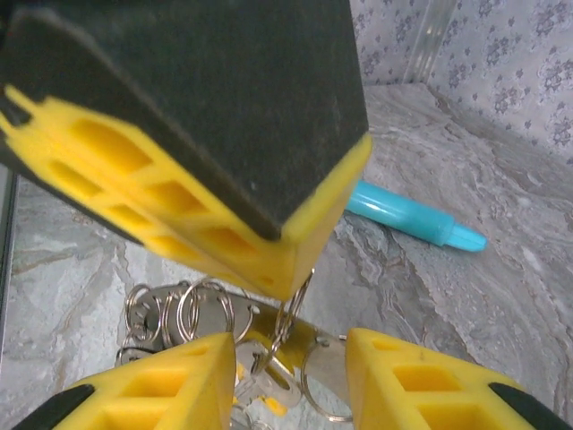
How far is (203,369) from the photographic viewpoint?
7.0 centimetres

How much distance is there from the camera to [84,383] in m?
0.07

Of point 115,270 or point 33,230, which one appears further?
point 33,230

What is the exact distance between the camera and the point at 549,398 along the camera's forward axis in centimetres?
24.4

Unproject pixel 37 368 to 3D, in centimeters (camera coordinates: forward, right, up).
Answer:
(21.8, -15.8, -9.6)

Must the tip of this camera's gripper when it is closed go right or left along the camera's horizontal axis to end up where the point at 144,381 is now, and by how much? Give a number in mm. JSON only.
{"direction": "left", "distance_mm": 30}

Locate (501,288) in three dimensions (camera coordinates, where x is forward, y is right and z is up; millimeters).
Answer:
(318, 196, -67)

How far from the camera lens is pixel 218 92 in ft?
0.14

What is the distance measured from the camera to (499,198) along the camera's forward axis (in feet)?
1.42

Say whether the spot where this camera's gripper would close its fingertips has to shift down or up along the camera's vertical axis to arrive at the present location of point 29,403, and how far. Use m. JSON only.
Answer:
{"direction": "down", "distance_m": 0.075}

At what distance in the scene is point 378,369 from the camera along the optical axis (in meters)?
0.07

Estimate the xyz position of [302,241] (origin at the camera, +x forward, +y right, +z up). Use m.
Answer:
(0.055, 0.002, -0.004)

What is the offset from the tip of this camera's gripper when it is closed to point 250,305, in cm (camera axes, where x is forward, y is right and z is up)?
(3.0, -1.4, 0.4)

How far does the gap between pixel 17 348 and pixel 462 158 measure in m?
0.54

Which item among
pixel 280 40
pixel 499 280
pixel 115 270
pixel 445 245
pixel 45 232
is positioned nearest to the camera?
pixel 280 40

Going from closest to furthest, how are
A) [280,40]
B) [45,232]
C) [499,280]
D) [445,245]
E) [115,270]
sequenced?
1. [280,40]
2. [115,270]
3. [45,232]
4. [499,280]
5. [445,245]

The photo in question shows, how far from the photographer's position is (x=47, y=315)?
9.66 inches

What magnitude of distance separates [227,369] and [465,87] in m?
0.76

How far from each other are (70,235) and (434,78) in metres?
0.74

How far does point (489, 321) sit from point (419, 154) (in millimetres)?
268

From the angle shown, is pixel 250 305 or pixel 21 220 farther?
pixel 21 220

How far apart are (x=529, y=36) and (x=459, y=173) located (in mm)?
305

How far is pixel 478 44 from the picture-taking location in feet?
2.11

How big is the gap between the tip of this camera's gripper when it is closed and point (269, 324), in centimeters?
2.7

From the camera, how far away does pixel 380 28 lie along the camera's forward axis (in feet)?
2.17

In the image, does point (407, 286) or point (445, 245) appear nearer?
point (407, 286)

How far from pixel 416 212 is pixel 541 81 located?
42.4 centimetres
